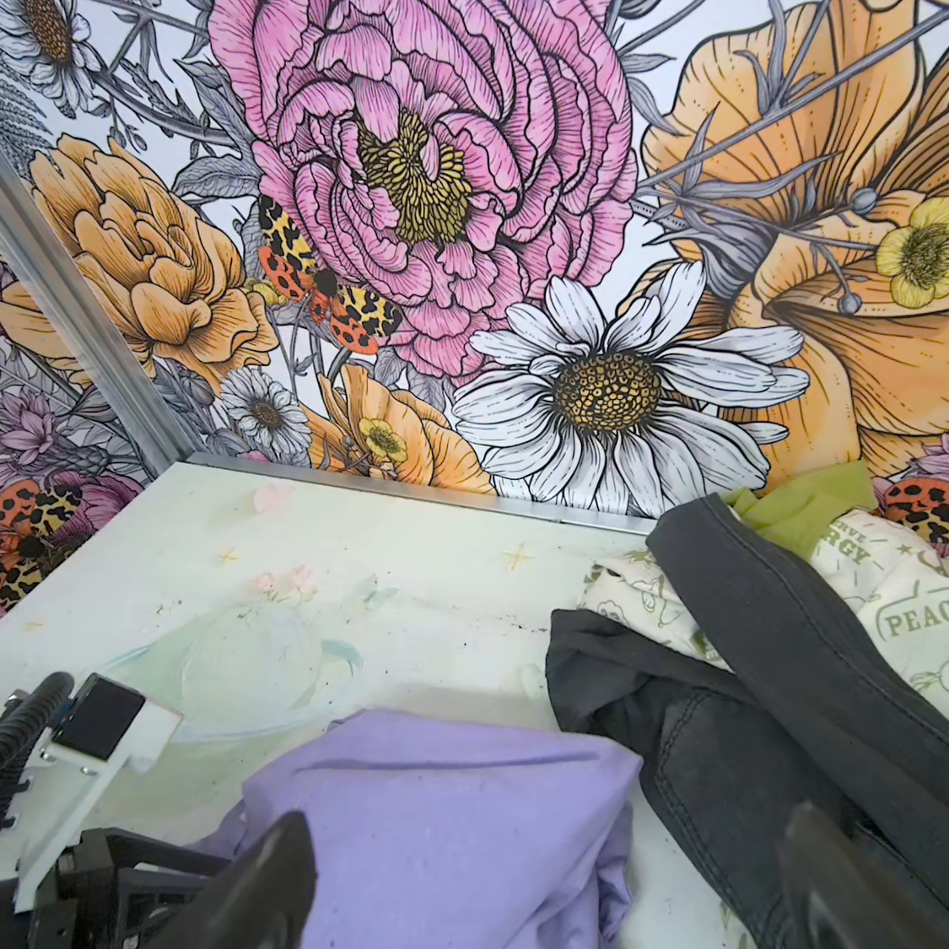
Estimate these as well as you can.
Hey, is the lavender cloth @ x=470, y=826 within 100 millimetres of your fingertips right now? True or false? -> False.
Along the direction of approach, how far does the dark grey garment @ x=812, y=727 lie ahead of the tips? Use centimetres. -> 15.5 centimetres.
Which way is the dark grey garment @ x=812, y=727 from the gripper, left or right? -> Right.
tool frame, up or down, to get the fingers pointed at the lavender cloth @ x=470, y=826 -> Down.
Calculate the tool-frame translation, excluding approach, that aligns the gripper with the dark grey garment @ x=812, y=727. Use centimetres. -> Right by 14.1 centimetres / down by 13.7 centimetres.
